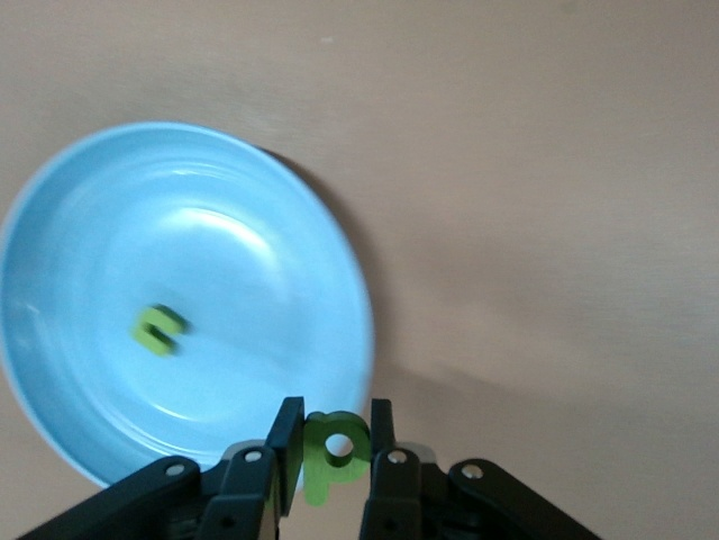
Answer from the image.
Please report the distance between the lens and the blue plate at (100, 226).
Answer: 22.8 cm or so.
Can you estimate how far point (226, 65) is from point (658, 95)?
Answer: approx 20.2 cm
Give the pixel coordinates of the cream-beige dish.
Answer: I can't answer that: there isn't a cream-beige dish in the photo.
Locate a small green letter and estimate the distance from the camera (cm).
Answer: (160, 327), 23.0 cm
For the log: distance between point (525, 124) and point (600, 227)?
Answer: About 6.0 cm.
